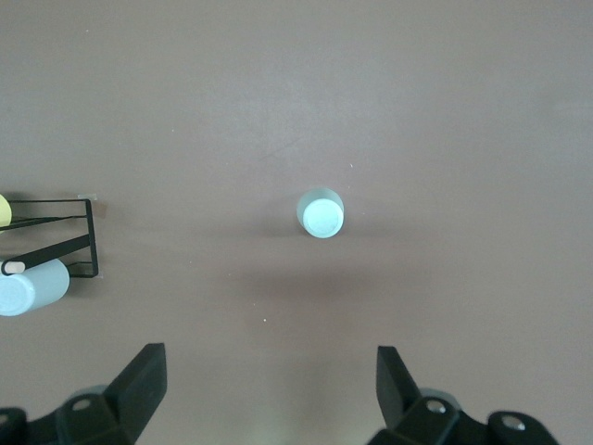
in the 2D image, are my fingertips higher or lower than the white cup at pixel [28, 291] In the 2D image, the fingertips appear lower than the white cup at pixel [28, 291].
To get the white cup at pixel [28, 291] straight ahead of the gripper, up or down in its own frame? In the gripper's frame, the vertical direction toward the white cup at pixel [28, 291] is down.
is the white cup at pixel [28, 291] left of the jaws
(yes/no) yes
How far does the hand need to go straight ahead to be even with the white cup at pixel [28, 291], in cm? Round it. Moving straight along its axis, the tool tip reaches the level of the white cup at pixel [28, 291] after 29 cm.
